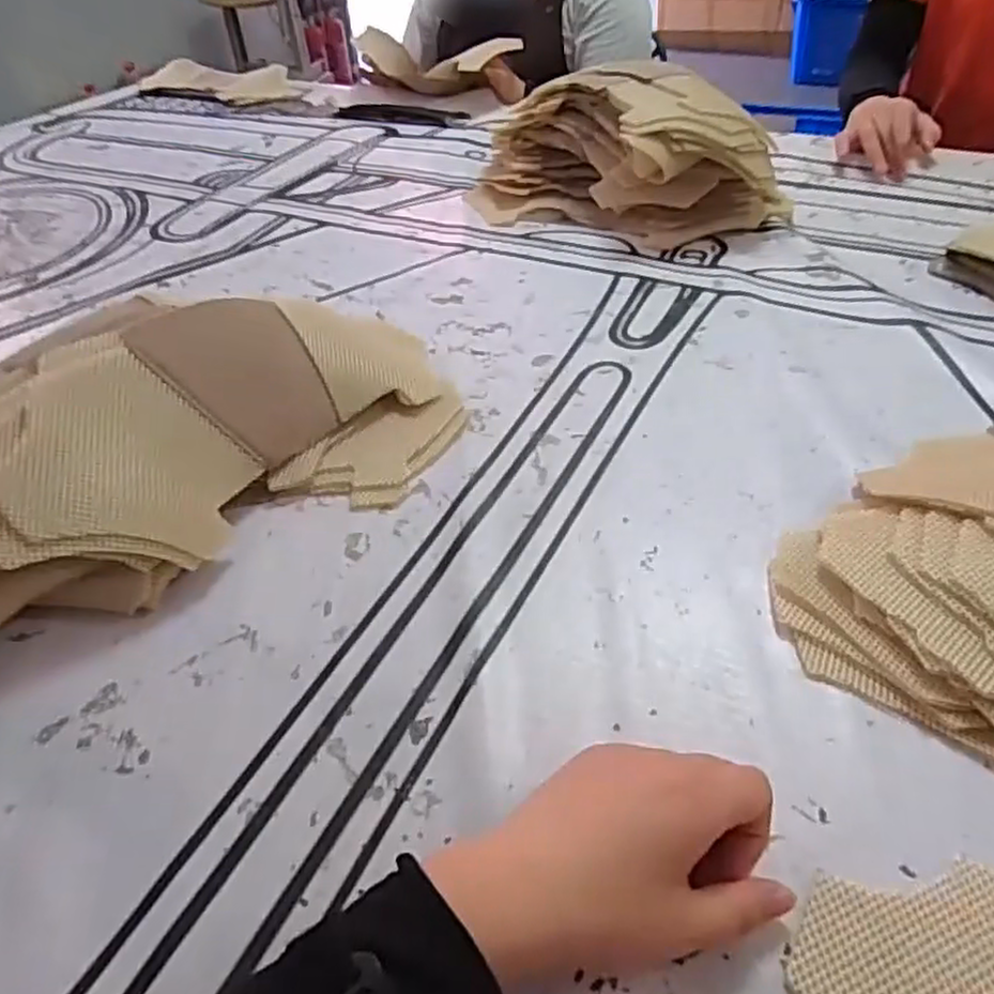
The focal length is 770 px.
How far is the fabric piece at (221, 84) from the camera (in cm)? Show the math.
Edge pixels: (140, 78), (310, 89)
Real span: about 30.1 cm
Apparent span = sqrt((310 - 140)^2 + (89 - 78)^2) = 170 px
Distance from the camera = focal length * real span / apparent span = 770 * 30.1 / 170 = 136.3 cm
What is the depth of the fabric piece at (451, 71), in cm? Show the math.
Edge pixels: (356, 37), (520, 50)
Real span: about 26.2 cm
Apparent span = sqrt((520 - 356)^2 + (50 - 37)^2) = 165 px
Distance from the camera = focal length * real span / apparent span = 770 * 26.2 / 165 = 122.3 cm
